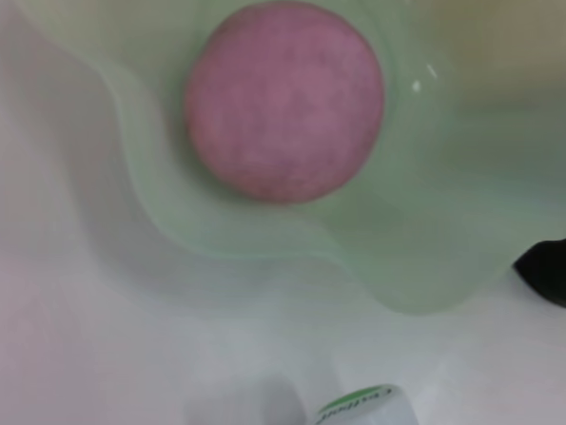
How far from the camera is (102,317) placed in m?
0.178

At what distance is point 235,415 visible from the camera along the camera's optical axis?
0.187 m

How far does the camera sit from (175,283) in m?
0.190

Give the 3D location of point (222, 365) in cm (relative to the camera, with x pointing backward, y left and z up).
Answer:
(-18.9, 2.0, -5.0)

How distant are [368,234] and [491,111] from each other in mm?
85

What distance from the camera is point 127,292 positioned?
0.183 metres

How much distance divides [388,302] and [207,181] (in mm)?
69

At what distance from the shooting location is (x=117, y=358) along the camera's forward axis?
176 millimetres

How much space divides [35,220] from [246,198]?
65 mm

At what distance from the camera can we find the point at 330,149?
0.545ft

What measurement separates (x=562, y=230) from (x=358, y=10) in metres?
0.127

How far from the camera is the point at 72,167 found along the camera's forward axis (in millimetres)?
186

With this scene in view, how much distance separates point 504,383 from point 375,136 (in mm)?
123

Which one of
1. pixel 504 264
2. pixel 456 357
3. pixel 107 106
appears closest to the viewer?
pixel 504 264

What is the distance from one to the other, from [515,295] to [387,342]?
0.070 m

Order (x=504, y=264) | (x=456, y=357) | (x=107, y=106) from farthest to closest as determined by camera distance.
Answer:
(x=456, y=357)
(x=107, y=106)
(x=504, y=264)

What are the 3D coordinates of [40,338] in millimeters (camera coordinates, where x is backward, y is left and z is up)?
(-169, 70, -37)

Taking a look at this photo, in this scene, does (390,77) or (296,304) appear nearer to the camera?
(296,304)

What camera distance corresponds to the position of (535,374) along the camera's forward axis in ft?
0.804

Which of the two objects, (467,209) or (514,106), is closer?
(467,209)

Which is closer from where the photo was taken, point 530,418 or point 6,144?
point 6,144

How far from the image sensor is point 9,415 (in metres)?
0.161

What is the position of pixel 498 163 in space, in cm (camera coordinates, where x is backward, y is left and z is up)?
(-22.5, -8.3, 1.9)
